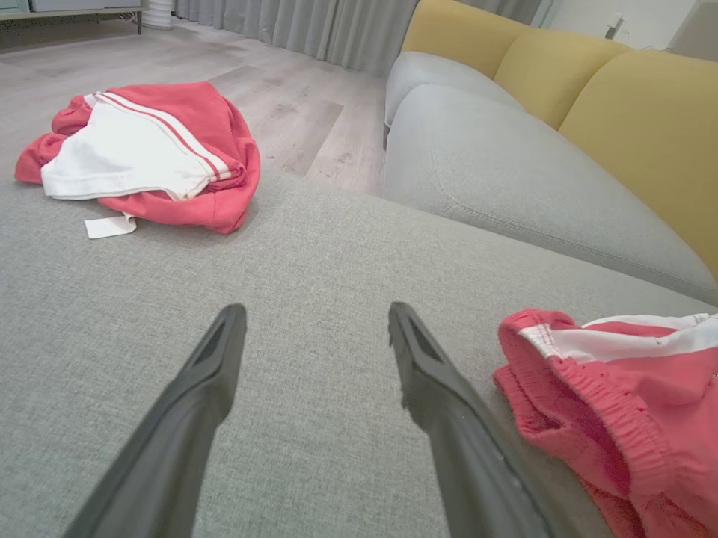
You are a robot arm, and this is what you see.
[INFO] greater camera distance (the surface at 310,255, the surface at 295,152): the surface at 295,152
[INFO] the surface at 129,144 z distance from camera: 10.9 inches
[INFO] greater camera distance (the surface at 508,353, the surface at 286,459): the surface at 508,353
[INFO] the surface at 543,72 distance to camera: 70.6 inches
